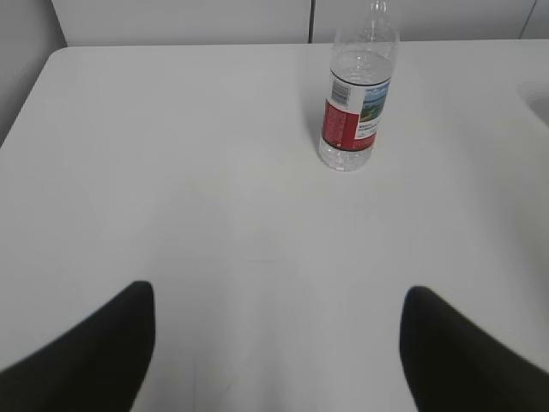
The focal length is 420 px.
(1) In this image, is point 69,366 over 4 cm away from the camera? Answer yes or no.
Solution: yes
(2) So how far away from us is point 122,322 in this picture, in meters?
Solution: 0.094 m
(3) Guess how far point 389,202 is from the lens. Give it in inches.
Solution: 18.7 in
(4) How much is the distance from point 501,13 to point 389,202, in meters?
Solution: 0.477 m
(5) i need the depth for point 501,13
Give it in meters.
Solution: 0.723 m
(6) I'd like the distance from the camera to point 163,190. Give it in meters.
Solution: 0.480 m
